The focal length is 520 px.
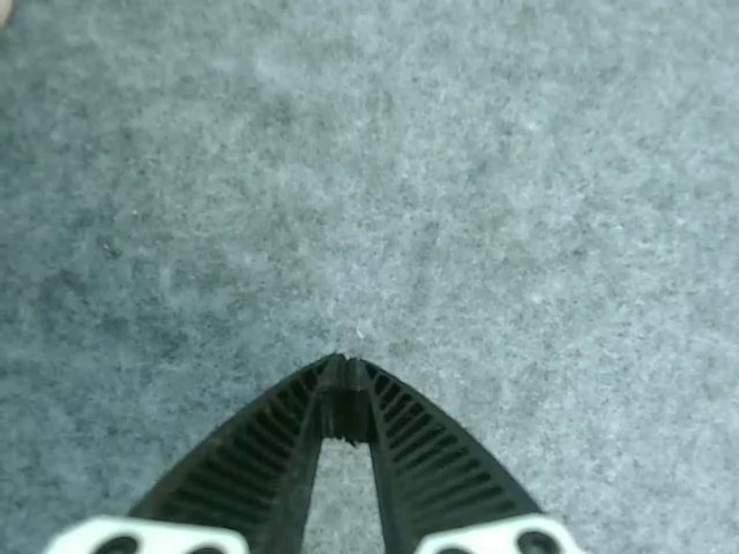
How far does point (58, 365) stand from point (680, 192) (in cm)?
17.4

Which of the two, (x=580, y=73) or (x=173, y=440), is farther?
(x=580, y=73)

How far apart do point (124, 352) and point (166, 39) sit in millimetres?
82

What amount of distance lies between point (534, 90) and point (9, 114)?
13.9cm

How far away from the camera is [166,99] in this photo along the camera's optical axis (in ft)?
0.45

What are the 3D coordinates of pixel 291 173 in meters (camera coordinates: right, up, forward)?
(-0.024, 0.028, 0.138)

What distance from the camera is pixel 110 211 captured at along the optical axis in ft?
0.43

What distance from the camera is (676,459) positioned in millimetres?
146

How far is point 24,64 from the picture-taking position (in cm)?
13.2

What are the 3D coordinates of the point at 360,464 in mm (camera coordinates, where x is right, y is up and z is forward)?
(-6, -48, 134)

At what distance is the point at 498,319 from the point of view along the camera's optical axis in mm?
142

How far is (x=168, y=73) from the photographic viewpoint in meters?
0.14

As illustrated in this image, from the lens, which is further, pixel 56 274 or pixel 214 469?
pixel 56 274

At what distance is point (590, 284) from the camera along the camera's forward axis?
14.6cm

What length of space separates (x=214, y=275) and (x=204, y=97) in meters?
0.05

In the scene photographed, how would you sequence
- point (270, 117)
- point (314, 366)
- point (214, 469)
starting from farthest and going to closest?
point (270, 117) → point (314, 366) → point (214, 469)

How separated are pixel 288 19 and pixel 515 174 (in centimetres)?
7.5

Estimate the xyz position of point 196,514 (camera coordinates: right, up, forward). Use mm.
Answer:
(-28, -35, 78)

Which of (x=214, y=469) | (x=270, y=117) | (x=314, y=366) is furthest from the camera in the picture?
(x=270, y=117)

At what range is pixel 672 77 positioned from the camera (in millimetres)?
154

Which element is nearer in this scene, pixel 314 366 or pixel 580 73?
pixel 314 366

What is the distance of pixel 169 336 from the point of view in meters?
0.13

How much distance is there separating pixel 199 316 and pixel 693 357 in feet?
0.45
